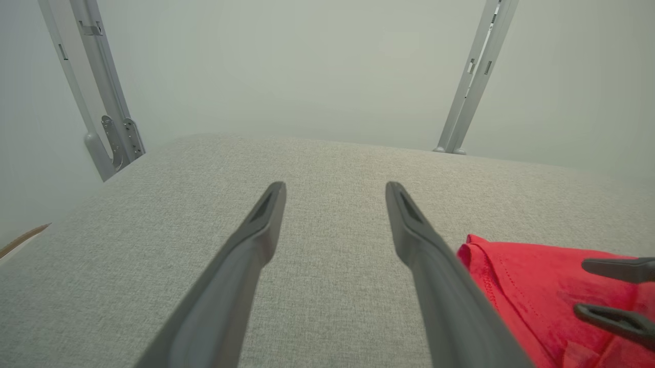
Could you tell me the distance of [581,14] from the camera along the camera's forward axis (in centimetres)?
57.1

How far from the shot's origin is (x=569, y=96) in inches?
26.81

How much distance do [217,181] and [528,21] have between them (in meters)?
0.793

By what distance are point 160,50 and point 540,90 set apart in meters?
1.041

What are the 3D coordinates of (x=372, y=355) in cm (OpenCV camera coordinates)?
(3.1, 12.4, 17.1)

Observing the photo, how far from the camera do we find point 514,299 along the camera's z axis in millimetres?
179

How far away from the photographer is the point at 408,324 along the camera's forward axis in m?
0.188

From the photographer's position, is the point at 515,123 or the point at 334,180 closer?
the point at 334,180

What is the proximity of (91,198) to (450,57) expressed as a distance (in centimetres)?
78.3

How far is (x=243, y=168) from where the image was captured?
0.349m

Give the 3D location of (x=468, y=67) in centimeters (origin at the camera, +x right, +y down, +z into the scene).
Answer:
(37.6, -29.1, 66.2)

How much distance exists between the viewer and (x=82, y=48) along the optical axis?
0.612m

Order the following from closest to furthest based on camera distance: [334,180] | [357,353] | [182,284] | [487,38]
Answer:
[357,353], [182,284], [334,180], [487,38]

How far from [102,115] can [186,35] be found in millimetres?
348

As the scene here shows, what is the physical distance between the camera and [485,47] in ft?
2.083

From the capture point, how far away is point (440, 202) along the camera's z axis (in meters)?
0.310

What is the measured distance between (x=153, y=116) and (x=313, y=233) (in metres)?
0.768

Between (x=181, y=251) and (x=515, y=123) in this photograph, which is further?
(x=515, y=123)

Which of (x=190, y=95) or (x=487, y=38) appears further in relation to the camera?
(x=190, y=95)

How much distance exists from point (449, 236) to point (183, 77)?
763 mm

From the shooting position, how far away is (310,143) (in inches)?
17.35

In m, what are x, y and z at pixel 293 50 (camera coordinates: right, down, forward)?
(-0.089, -0.330, 0.653)

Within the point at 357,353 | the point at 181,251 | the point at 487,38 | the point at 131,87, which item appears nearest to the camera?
the point at 357,353
